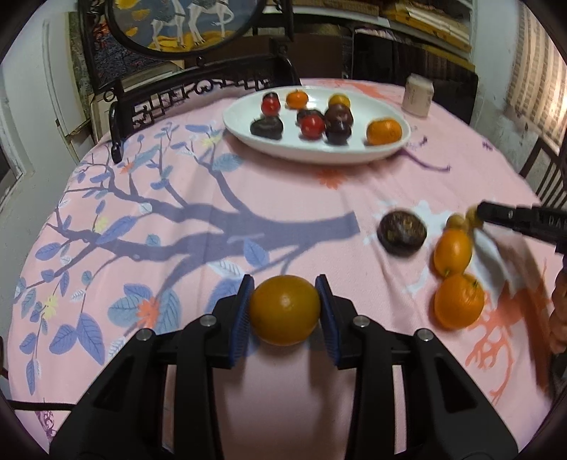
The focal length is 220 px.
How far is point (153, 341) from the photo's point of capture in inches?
2.37

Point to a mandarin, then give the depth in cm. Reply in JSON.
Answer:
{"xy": [383, 132], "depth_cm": 21.4}

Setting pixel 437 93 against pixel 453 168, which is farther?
pixel 437 93

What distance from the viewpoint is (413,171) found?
0.227m

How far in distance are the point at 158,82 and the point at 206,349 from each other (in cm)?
41.7

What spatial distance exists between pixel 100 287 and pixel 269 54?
47.9 cm

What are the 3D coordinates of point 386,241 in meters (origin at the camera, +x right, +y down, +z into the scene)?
(0.078, 0.013, 0.152)

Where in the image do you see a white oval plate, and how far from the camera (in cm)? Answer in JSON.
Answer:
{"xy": [312, 150], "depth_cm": 18.6}

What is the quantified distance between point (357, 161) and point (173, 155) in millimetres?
225

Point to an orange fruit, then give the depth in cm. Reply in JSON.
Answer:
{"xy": [284, 310], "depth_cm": 9.3}

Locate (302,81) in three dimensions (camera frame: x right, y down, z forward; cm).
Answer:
(5.0, -36.9, 47.6)

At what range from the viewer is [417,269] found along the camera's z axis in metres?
0.144

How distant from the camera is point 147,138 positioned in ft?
0.974

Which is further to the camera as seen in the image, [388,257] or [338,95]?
[338,95]

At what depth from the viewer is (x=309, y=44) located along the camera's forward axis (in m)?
0.807

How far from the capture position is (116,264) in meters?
0.149

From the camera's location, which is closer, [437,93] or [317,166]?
[317,166]

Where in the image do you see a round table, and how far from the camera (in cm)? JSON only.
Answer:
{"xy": [269, 198], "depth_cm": 19.3}

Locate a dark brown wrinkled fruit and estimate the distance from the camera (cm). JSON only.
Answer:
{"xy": [402, 232], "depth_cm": 14.5}

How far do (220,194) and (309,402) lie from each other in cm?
18.1

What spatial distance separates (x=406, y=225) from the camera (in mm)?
147

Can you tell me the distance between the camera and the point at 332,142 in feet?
0.796
